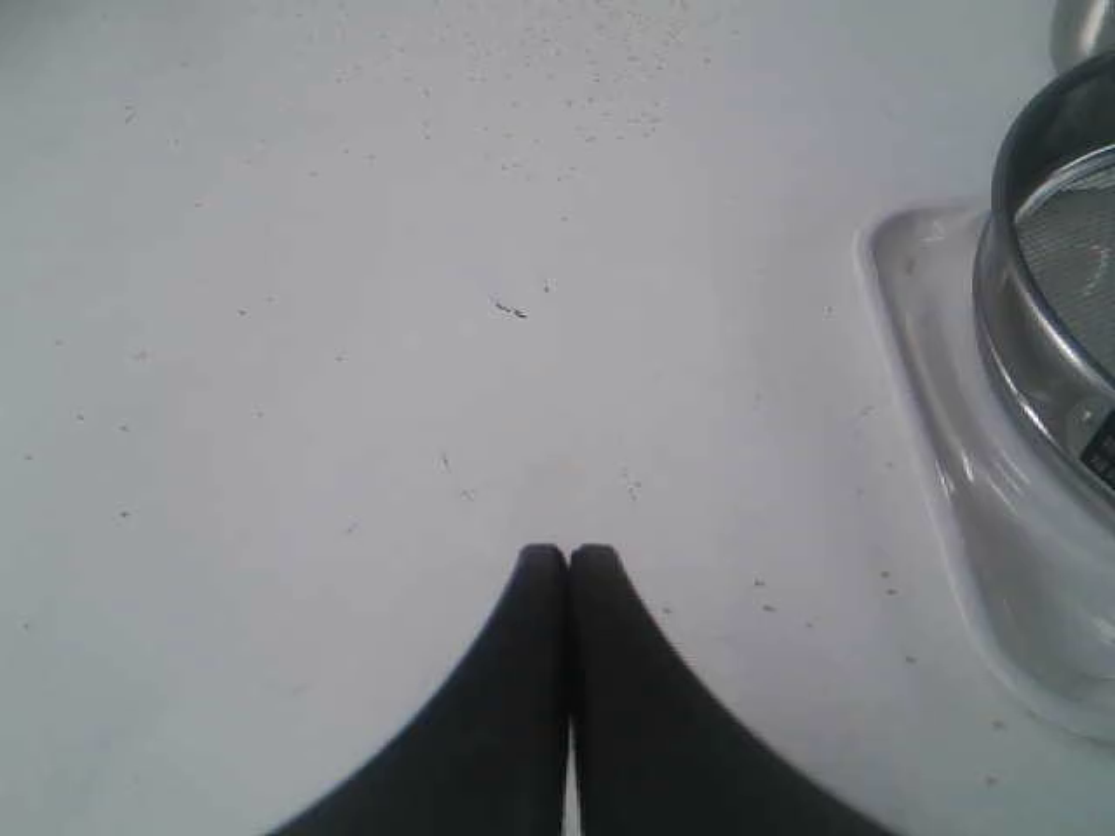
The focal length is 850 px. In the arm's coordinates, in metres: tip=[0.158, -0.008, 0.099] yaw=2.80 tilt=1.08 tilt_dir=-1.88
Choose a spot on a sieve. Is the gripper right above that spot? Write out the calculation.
Sieve: pixel (1054, 352)
Where the gripper would land: (584, 820)
Offset right in the picture ≈ 0.119 m
Offset up in the picture ≈ 0.092 m
Picture right, in the arm's axes = (cos(yaw), sin(yaw)) = (cos(2.80), sin(2.80)) = (-0.942, 0.335)
Picture up, in the arm's axes = (-sin(yaw), cos(yaw)) = (-0.335, -0.942)
Move = offset right · picture right + offset up · picture up = 0.119 · (-0.942, 0.335) + 0.092 · (-0.335, -0.942) = (-0.143, -0.047) m
New position = tip + move = (0.158, -0.008) + (-0.143, -0.047) = (0.015, -0.055) m
Distance to move = √((-0.143)² + (-0.047)²) = 0.151 m
Lined up (within 0.02 m)? 0.151 ≥ 0.02, so no
